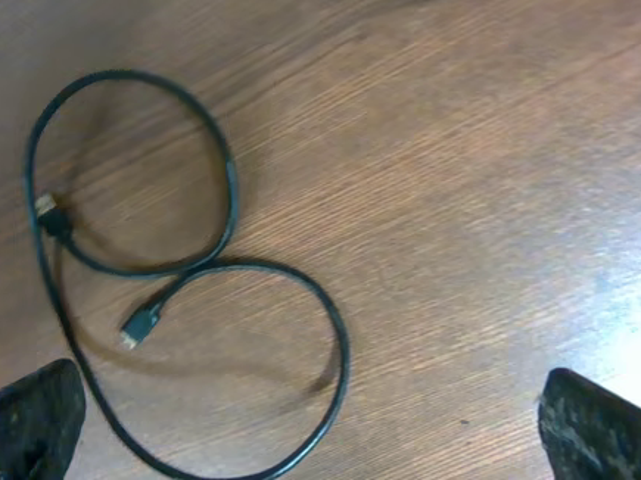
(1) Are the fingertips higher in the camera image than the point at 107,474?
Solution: yes
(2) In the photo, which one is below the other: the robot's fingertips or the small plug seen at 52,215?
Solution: the robot's fingertips
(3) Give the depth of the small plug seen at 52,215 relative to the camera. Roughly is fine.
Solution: about 31 centimeters
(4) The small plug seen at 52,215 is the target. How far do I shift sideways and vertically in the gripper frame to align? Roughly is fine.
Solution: left 17 centimeters / down 6 centimeters
